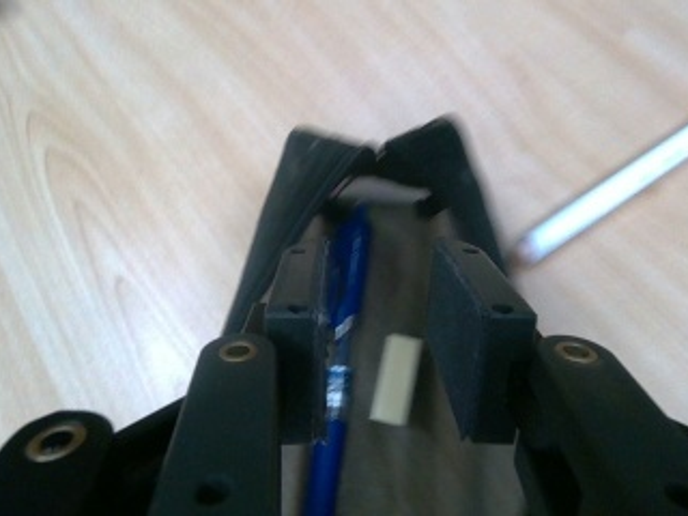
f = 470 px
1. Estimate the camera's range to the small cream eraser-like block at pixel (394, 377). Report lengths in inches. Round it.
The camera is 7 inches from the small cream eraser-like block at pixel (394, 377).
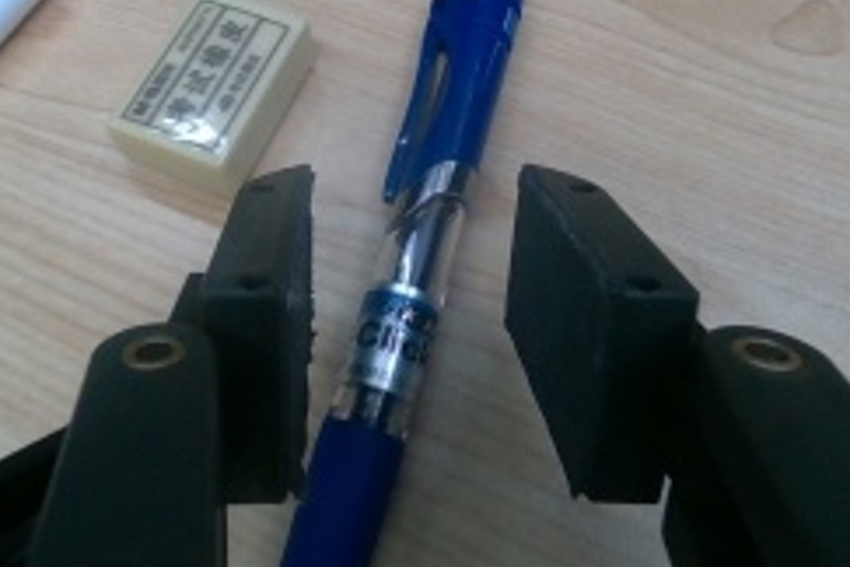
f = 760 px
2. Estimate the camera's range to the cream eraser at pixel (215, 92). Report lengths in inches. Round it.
The camera is 5 inches from the cream eraser at pixel (215, 92).
